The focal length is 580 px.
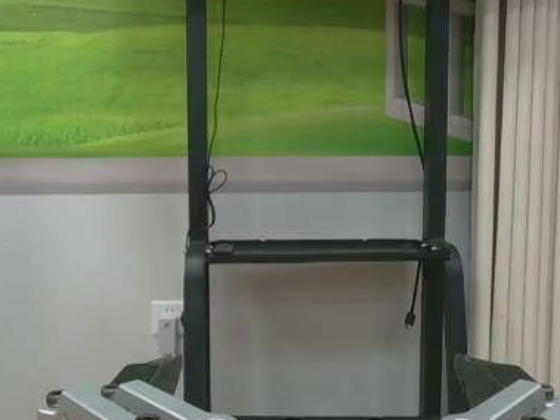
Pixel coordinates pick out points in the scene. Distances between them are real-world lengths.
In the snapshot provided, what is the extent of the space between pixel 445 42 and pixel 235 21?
0.472 m

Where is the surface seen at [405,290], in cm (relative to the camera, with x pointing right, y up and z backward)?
(30.4, -19.6, -138.8)

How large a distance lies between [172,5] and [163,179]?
0.398m

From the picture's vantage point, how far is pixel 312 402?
1.401 meters

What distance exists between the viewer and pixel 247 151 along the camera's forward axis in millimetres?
1365

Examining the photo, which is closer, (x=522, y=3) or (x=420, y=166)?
(x=522, y=3)

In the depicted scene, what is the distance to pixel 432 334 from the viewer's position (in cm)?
128.3

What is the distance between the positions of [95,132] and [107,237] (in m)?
0.246

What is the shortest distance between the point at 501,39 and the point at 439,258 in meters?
0.500

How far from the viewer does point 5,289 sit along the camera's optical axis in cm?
137.4

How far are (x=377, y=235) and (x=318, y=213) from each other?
0.498ft

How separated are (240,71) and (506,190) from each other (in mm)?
651

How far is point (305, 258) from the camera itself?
3.545 feet

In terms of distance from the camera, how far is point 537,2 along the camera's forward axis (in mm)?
1223

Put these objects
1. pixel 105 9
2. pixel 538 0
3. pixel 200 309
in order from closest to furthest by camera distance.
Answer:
pixel 200 309, pixel 538 0, pixel 105 9

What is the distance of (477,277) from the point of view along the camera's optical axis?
49.68 inches

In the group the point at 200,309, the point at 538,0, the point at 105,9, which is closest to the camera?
the point at 200,309

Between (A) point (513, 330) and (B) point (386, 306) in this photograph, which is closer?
(A) point (513, 330)

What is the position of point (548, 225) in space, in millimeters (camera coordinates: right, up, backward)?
(585, -34, -1243)

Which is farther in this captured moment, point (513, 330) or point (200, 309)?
point (513, 330)

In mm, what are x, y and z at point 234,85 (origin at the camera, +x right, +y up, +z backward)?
(-106, 288, -1354)

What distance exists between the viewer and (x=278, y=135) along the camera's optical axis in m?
1.363

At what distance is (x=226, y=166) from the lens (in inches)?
53.83
